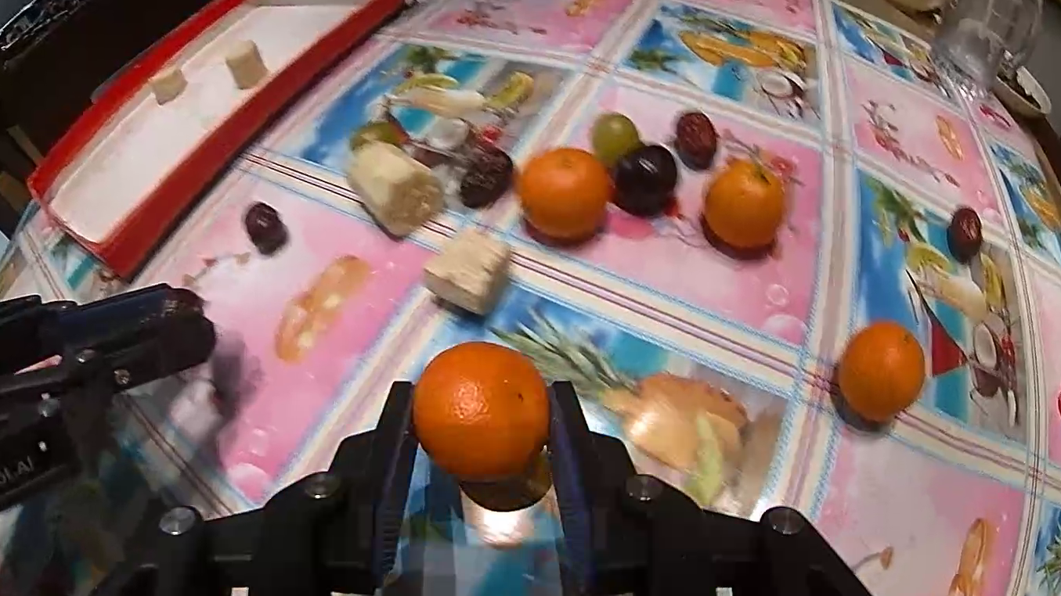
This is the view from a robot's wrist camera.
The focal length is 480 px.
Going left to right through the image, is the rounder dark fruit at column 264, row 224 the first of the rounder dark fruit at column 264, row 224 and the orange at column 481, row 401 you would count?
yes

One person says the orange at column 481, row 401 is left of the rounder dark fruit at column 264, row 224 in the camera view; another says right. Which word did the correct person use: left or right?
right

